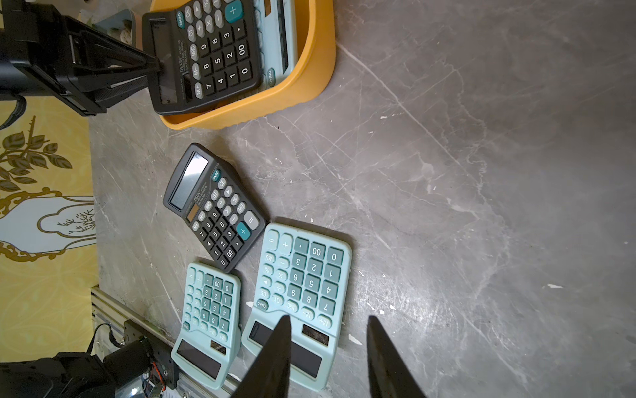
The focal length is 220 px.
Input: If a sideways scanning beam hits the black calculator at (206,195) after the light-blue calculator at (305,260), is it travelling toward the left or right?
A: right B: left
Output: B: left
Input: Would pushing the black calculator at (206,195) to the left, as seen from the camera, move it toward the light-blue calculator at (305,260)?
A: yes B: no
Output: B: no
